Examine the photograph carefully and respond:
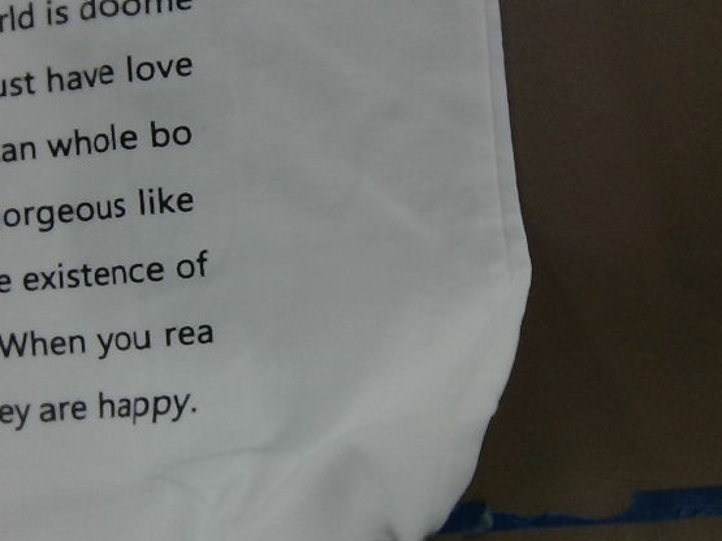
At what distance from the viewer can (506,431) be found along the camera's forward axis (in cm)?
19.9

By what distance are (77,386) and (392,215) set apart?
121mm

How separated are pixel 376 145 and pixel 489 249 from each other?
0.165ft

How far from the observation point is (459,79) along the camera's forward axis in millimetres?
195

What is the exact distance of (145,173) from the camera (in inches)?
7.94

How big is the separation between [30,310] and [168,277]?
0.162ft

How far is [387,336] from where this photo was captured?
0.196m

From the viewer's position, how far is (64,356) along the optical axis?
20.4 cm

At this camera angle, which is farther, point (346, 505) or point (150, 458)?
point (150, 458)

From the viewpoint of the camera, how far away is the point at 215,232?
0.201 metres

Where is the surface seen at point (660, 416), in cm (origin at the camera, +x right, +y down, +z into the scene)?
(9.6, 4.7, 19.6)

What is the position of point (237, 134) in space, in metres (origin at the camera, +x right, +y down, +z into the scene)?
(-0.041, -0.045, 0.200)

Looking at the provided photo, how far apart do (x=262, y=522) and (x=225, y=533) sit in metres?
0.015

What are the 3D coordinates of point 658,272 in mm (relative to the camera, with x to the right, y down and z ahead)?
(96, 1, 194)

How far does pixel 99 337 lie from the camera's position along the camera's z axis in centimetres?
20.3

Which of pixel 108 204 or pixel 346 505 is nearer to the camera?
pixel 346 505

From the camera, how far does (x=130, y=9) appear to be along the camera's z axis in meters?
0.200

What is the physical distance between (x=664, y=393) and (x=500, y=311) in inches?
2.32

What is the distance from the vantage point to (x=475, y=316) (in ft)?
0.637

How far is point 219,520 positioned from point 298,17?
16.8 cm
